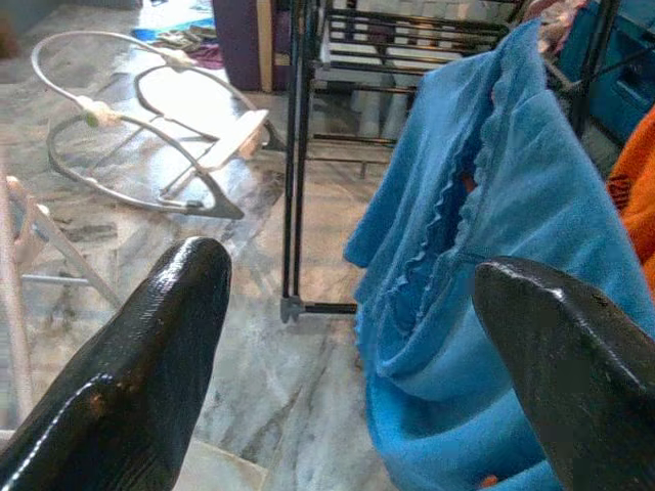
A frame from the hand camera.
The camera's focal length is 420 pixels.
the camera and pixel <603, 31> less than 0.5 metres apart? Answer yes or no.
No.

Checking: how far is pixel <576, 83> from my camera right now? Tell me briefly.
The distance between the lens and pixel <576, 83> is 0.798 metres.

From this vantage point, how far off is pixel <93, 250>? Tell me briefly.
The range from the camera to pixel <93, 250> is 1.046 metres.

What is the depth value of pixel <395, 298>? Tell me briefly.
Seen from the camera, pixel <395, 298> lies at a depth of 0.375 metres.

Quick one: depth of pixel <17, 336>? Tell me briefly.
The z-distance from the camera to pixel <17, 336> is 0.557 metres.

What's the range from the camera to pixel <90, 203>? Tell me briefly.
The estimated depth of pixel <90, 203> from the camera is 1.166 metres.

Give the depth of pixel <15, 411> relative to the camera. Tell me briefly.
Measured from the camera, pixel <15, 411> is 0.765 metres away.

